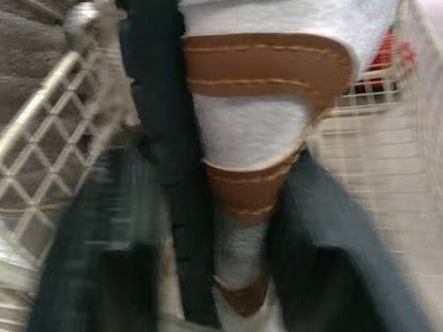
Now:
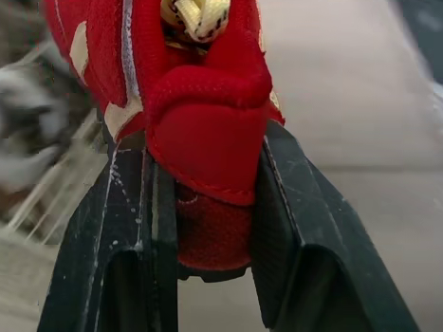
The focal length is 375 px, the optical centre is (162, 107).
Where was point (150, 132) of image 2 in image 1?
on the gripper
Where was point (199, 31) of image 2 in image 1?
moved
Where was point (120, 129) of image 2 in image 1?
on the gripper
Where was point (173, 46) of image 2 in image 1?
moved
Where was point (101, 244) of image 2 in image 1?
on the gripper
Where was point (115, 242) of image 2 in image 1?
on the gripper
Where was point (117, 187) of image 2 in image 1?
on the gripper
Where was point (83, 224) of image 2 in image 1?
on the gripper
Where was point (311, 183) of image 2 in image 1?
on the gripper
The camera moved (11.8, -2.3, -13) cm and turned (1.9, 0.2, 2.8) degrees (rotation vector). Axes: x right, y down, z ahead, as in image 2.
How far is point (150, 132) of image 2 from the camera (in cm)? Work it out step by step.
In image 1: it moves with the camera, so can't triangulate
Depth ≈ 6.9 cm
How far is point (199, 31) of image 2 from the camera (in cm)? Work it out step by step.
In image 1: it moved, so can't triangulate
Depth ≈ 7.2 cm
